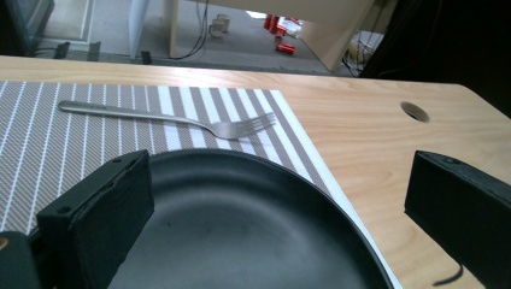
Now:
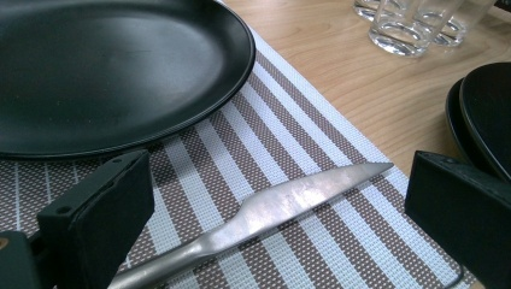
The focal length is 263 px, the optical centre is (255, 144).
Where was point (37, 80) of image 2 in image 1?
out of view
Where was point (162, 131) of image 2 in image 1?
out of view
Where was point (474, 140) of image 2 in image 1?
out of view
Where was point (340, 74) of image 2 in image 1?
out of view
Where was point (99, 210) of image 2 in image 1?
on the gripper
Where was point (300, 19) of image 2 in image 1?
hidden
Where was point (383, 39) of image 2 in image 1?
out of view
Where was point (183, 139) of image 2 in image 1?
out of view
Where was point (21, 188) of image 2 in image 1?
out of view
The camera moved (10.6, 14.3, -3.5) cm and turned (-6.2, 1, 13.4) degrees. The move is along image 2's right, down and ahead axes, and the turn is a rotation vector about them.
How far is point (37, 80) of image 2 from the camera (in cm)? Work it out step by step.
In image 1: out of view, so can't triangulate
Estimated depth ≈ 17.2 cm
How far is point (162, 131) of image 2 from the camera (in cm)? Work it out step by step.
In image 1: out of view, so can't triangulate
Estimated depth ≈ 13.0 cm
